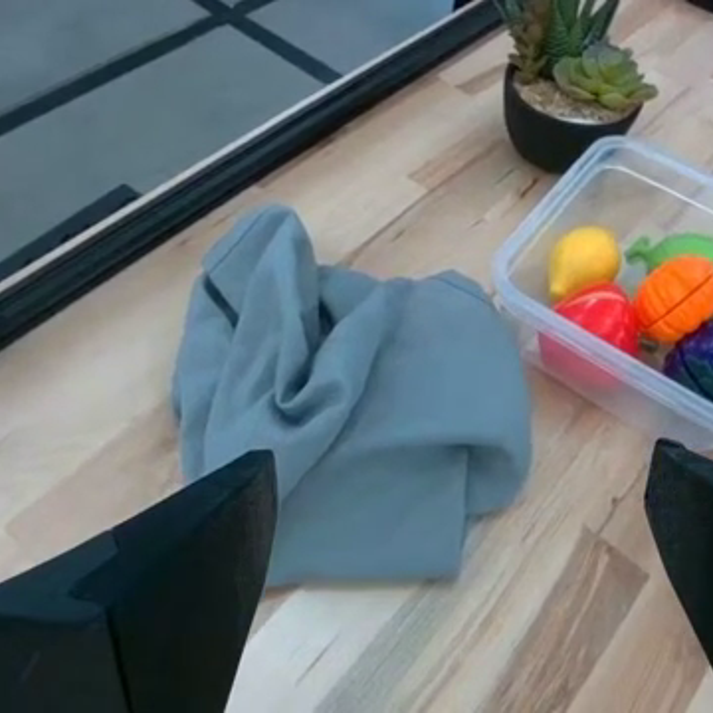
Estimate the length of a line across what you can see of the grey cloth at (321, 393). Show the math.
Real size: about 18.7 cm
Edges: (173, 400), (525, 384)
Size in the image = sqrt((525 - 173)^2 + (400 - 384)^2) = 352 px
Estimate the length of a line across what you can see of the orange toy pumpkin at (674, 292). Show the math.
Real size: about 3.9 cm
Edges: (659, 268), (697, 326)
Size in the image = sqrt((697 - 659)^2 + (326 - 268)^2) = 69 px
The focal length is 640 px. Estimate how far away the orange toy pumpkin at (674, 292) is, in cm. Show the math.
Depth = focal length * real size / size in the image = 640 * 3.9 / 69 = 36.2 cm
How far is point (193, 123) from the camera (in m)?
1.741
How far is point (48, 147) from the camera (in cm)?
165.0
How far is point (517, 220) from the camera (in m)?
0.465
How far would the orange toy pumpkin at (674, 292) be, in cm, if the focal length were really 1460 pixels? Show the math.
Depth = focal length * real size / size in the image = 1460 * 3.9 / 69 = 82.5 cm
